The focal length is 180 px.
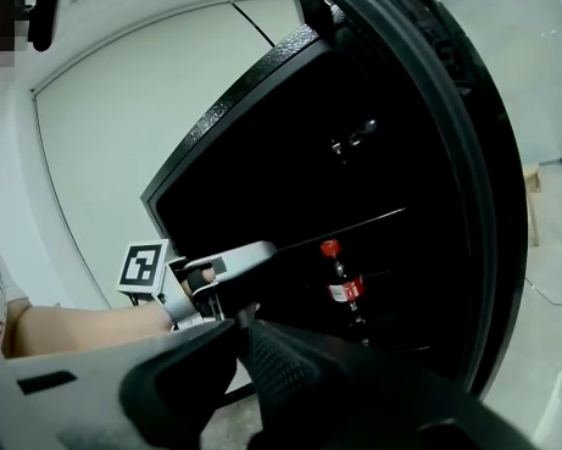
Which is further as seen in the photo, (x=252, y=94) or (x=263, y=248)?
(x=263, y=248)

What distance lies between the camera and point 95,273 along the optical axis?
66.7 centimetres

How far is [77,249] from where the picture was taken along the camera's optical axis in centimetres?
61.7

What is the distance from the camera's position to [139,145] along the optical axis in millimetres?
731

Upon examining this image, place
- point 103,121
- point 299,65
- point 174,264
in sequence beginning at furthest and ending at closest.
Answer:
point 103,121 → point 174,264 → point 299,65

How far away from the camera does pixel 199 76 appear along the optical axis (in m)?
0.815

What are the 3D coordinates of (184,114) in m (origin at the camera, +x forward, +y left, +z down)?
(0.804, 0.494, -0.602)

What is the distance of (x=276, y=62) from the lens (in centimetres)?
13.5

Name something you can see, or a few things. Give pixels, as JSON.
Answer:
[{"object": "glass door", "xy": [472, 177]}, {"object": "red-capped bottle", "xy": [340, 275]}]

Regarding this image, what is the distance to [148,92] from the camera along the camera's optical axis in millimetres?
720

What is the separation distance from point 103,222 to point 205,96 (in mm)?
886

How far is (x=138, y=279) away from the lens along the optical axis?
16.4 cm

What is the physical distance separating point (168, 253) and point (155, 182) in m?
0.131

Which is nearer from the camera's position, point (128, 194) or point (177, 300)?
point (177, 300)

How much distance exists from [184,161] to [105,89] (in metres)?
1.186

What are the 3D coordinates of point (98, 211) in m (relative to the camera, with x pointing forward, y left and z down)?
(0.666, 0.934, -0.072)

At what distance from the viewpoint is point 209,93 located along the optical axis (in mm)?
842

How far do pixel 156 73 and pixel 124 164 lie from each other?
58.0 cm
